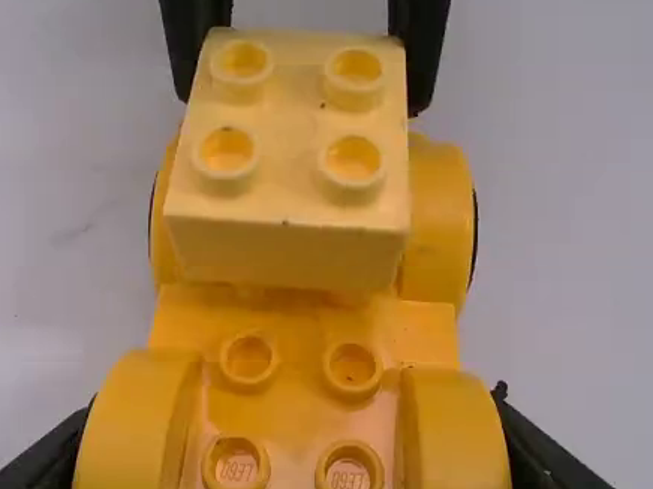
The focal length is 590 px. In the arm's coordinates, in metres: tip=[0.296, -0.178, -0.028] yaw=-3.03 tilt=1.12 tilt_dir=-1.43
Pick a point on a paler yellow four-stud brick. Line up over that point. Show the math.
Paler yellow four-stud brick: pixel (289, 254)
Going straight down, the gripper lands at: (289, 436)
Offset right in the image ≈ 0.002 m
Offset up in the image ≈ 0.016 m
Image right, in the arm's axes = (cos(yaw), sin(yaw)) = (cos(-3.03), sin(-3.03)) = (-0.994, -0.111)
Image up, in the arm's axes = (-sin(yaw), cos(yaw)) = (0.111, -0.994)
Move = offset right · image right + offset up · image up = 0.002 · (-0.994, -0.111) + 0.016 · (0.111, -0.994) = (0.000, -0.016) m
New position = tip + move = (0.296, -0.178) + (0.000, -0.016) = (0.296, -0.194) m
Distance to move = √(0.000² + (-0.016)²) = 0.016 m
Lined up to begin with (within 0.02 m)? 0.016 < 0.02, so yes
